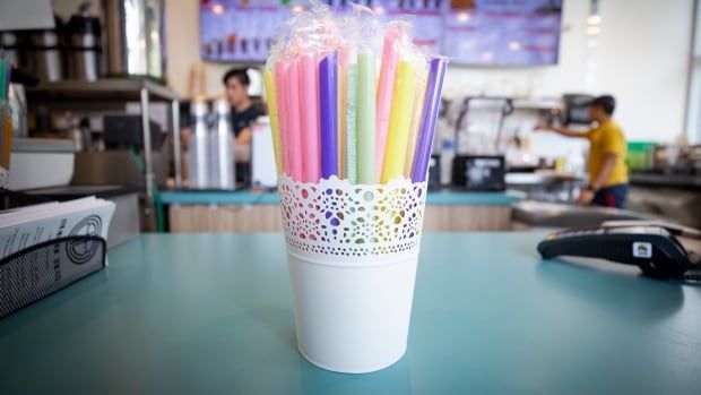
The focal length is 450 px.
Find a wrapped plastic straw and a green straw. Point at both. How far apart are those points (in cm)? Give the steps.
Wrapped plastic straw: at (387, 88), depth ~ 30.6 cm
Green straw: at (365, 118), depth ~ 30.0 cm
Gap in the image plane ~ 2.6 cm
Depth gap = 30.6 - 30.0 = 0.6 cm
Straight-line distance = sqrt(gap in the image plane**2 + depth gap**2) = sqrt(2.6**2 + 0.6**2) = 2.7 cm
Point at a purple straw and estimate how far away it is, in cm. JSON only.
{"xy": [328, 114], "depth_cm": 30.5}
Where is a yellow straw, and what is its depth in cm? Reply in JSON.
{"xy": [399, 120], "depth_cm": 31.1}
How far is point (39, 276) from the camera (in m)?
0.46
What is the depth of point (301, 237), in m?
0.33
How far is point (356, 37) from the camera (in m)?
0.31
